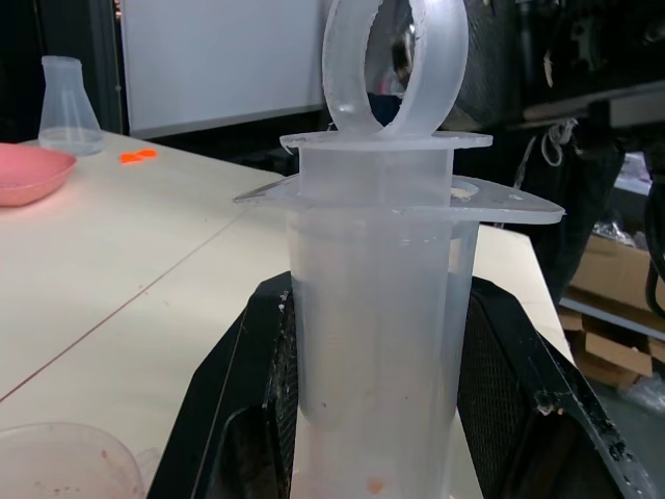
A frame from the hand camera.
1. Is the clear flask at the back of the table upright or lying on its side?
Upright
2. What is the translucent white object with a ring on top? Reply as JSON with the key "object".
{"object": "syringe"}
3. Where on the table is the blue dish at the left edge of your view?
The dish at the left edge is pink, not blue, and it sits towards the back of the table near the flask.
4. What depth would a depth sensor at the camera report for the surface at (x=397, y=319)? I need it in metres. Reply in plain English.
Close to 0.075 m.
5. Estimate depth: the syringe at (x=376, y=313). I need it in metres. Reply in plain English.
That's 0.075 m.
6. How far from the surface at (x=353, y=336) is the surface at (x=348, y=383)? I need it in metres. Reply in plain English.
The distance is about 0.010 m.
